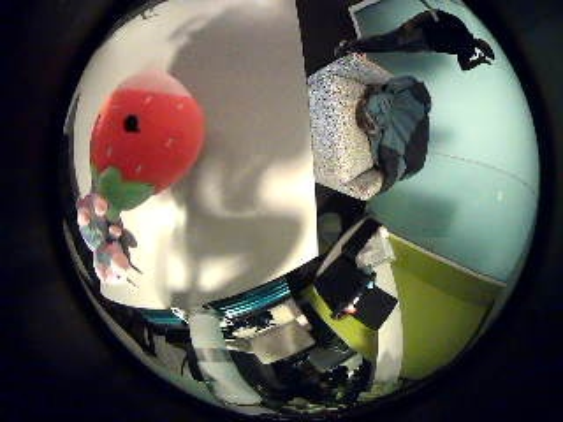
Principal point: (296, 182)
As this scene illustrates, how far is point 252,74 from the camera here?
0.15 metres

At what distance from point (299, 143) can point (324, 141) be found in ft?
2.09

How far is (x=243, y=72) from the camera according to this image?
0.468 ft

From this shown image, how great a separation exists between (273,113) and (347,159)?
673 millimetres

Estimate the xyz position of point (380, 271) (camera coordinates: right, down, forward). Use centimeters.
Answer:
(99.0, 110.1, 119.3)

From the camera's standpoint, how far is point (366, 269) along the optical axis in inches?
29.51

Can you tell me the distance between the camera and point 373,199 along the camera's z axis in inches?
78.54

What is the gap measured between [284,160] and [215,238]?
0.16 metres

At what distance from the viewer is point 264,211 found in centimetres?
20.8

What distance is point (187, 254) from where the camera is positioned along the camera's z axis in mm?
150

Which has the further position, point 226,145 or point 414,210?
point 414,210

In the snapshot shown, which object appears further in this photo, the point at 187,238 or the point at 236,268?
the point at 236,268

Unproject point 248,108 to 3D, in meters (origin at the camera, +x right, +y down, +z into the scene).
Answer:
(-0.067, -0.098, 0.161)

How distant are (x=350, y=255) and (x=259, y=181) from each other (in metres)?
0.93

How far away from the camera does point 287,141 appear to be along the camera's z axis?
203mm

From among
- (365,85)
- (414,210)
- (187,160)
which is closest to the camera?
(187,160)

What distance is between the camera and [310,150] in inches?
8.99

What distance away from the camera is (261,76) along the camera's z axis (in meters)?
0.16

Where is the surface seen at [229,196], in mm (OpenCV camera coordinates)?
(-97, 24, 174)

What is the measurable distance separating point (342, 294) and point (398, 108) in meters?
1.31

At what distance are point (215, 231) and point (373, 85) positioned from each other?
46.16 inches

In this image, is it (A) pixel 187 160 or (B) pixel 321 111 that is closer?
(A) pixel 187 160

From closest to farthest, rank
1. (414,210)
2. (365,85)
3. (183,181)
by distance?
(183,181)
(365,85)
(414,210)
